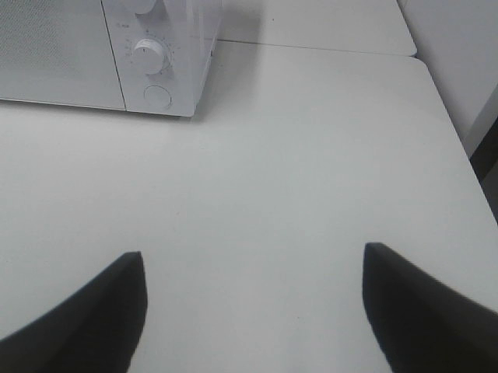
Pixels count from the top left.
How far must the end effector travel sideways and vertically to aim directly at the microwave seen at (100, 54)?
left: 17.5 cm / up: 4.2 cm
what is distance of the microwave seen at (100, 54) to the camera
47.1 cm
